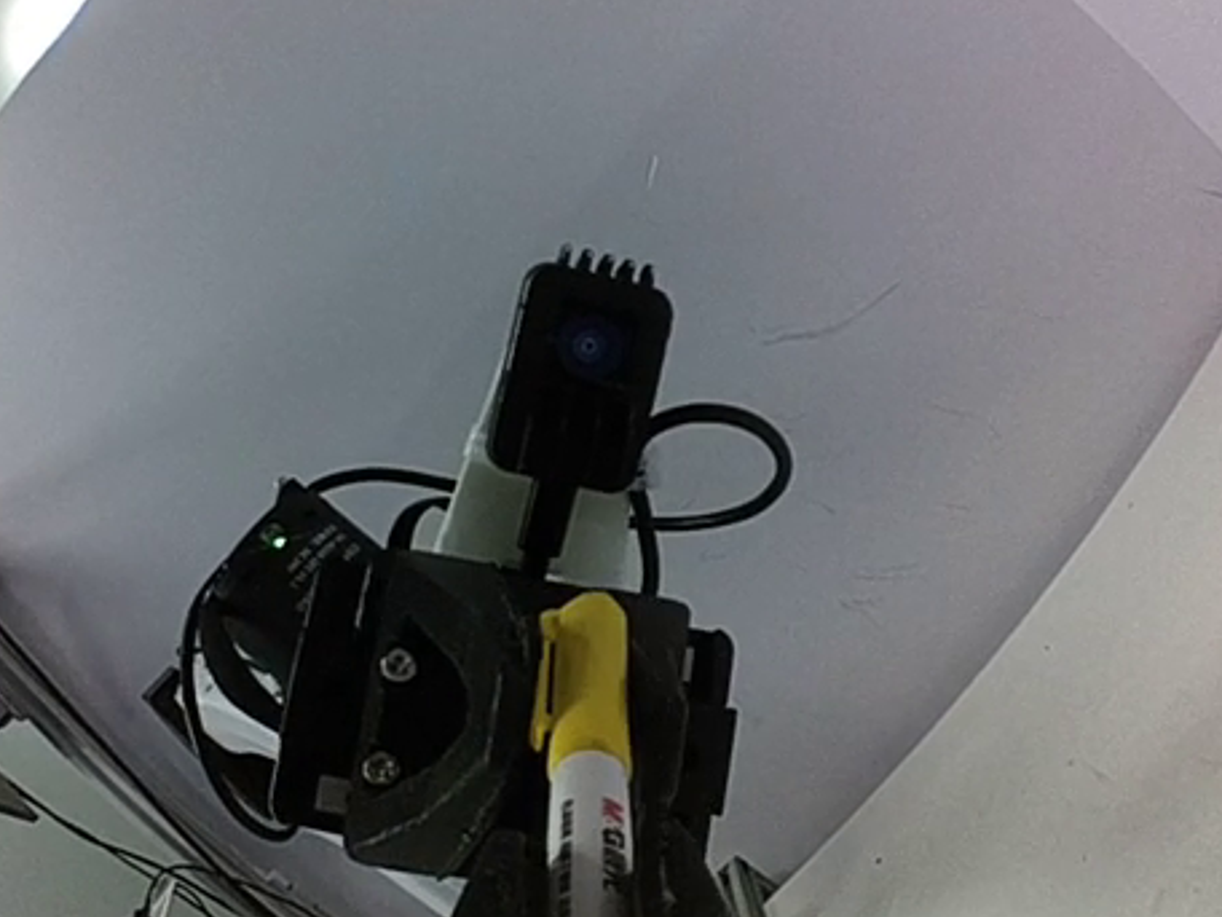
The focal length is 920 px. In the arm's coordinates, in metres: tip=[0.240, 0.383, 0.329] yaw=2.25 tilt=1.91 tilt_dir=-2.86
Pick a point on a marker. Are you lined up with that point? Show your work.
Marker: at (596, 835)
Where the gripper would land if it went straight down: (605, 864)
Gap right in the picture ≈ 0.004 m
Gap up in the picture ≈ -0.006 m (measured in the arm's xy plane; from this camera angle, the point appears above the landing spot)
Picture right, in the arm's axes = (cos(yaw), sin(yaw)) = (cos(2.25), sin(2.25)) = (-0.628, 0.778)
Picture up, in the arm's axes = (-sin(yaw), cos(yaw)) = (-0.778, -0.628)
Move = gap right × picture right + gap up × picture up = 0.004 × (-0.628, 0.778) + (-0.006) × (-0.778, -0.628) = (0.002, 0.007) m
Goal = tip + move = (0.240, 0.383) + (0.002, 0.007) = (0.242, 0.390) m
Length of the move = √(0.002² + 0.007²) = 0.007 m
Lined up (within 0.02 m)? 0.007 < 0.02, so yes
